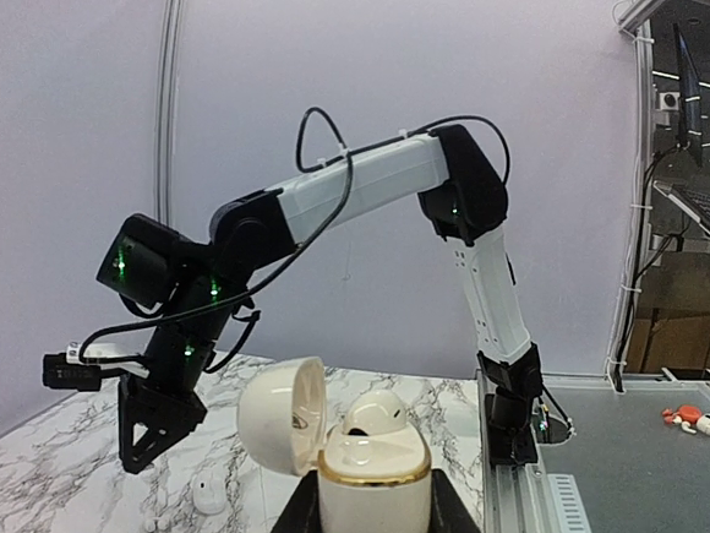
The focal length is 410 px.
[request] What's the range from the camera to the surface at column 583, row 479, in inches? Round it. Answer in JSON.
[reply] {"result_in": 17}
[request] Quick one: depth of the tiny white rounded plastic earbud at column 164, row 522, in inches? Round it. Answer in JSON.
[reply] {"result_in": 15}
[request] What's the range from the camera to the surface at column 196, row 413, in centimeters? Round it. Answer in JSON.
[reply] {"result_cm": 33}
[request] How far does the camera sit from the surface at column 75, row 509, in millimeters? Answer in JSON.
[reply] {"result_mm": 359}
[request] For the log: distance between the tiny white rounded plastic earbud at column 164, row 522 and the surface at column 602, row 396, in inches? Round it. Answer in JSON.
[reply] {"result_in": 29}
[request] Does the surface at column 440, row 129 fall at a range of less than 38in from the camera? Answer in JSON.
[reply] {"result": true}
